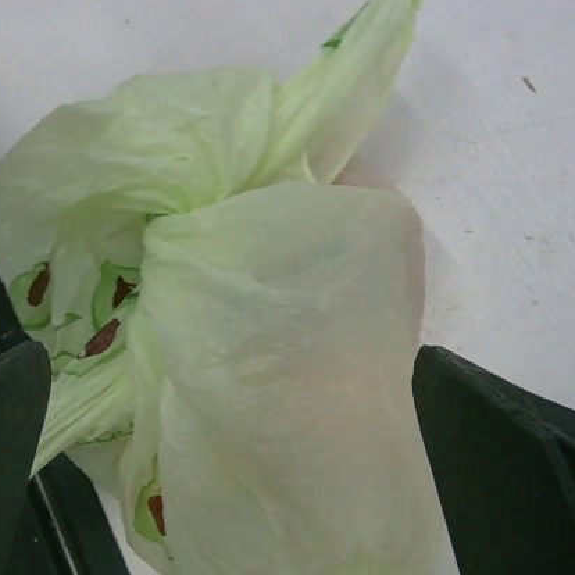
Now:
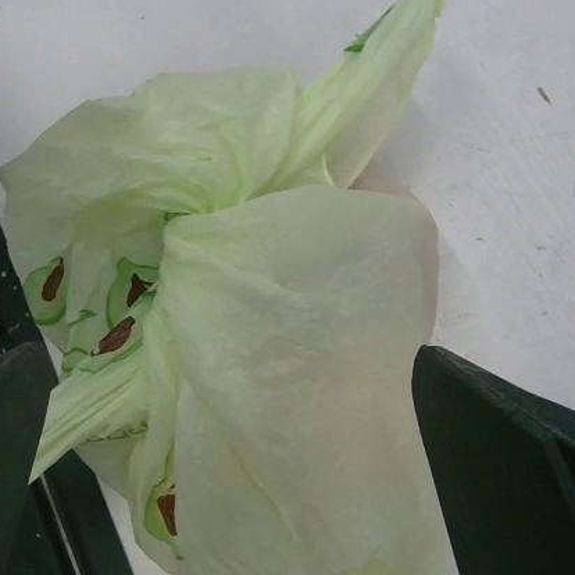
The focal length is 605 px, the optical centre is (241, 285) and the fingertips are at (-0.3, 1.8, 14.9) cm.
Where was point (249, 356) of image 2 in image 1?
[229, 354]
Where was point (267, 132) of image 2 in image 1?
[244, 130]
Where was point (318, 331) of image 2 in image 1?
[297, 327]
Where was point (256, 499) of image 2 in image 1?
[240, 496]
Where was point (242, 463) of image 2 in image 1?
[225, 461]
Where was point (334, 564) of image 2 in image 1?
[320, 560]
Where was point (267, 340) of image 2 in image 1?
[246, 338]
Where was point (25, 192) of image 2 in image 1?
[3, 198]
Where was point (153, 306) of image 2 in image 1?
[136, 307]
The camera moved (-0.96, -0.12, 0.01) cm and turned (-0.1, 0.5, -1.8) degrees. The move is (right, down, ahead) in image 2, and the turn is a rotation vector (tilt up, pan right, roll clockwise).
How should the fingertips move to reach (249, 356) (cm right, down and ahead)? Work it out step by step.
Same point in image 1: (229, 354)
Lens distortion: small
With the camera's turn undone = (229, 354) rotated by (0.1, -0.5, 1.8) degrees = (222, 352)
Shift in x = 222 − 249 = -27 px
Pixels from centre = 222 − 241 = -19 px
Depth = (focal length × move right − pixels from centre × move ahead) / shift = (605 × (-0.96) − (-19) × 0.01) / (-27) = (-580.8 − (-0.19)) / (-27) = -580.61 / (-27) = 21.5 cm
Right of the camera = (x − centre x) × depth / focal length = (249 − 241) × 21.5 / 605 = 0.3 cm
Down from the camera = (y − centre y) × depth / focal length = (356 − 285) × 21.5 / 605 = 2.5 cm
Offset = (right, down, depth) − fingertips = (0.3, 2.5, 21.5) − (-0.3, 1.8, 14.9) = (0.6, 0.7, 6.6) cm
Between the fingers? no
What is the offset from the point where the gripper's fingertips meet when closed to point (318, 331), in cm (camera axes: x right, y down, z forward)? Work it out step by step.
Same point in image 1: (297, 327)
Lens distortion: small
With the camera's turn undone = (297, 327) rotated by (0.1, -0.5, 1.8) degrees = (290, 328)
Shift in x = 290 − 318 = -28 px
Pixels from centre = 290 − 241 = 49 px
Depth = (focal length × move right − pixels from centre × move ahead) / shift = (605 × (-0.96) − 49 × 0.01) / (-28) = (-580.8 − 0.49) / (-28) = -581.29 / (-28) = 20.8 cm
Right of the camera = (x − centre x) × depth / focal length = (318 − 241) × 20.8 / 605 = 2.6 cm
Down from the camera = (y − centre y) × depth / focal length = (331 − 285) × 20.8 / 605 = 1.6 cm
Offset = (right, down, depth) − fingertips = (2.6, 1.6, 20.8) − (-0.3, 1.8, 14.9) = (2.9, -0.2, 5.9) cm
Between the fingers? no
